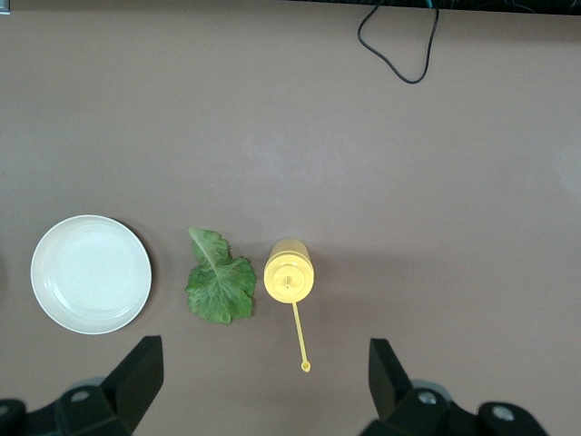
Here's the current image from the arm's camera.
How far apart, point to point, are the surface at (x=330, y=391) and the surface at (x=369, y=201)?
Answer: 33 cm.
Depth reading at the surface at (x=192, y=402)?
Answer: 60 cm.
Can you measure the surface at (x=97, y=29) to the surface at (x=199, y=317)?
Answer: 51 cm.
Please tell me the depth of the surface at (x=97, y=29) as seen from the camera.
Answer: 57 cm.
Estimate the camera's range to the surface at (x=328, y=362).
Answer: 60 cm.
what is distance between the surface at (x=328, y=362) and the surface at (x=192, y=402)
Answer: 25 cm.
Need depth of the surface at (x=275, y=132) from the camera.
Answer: 58 cm.
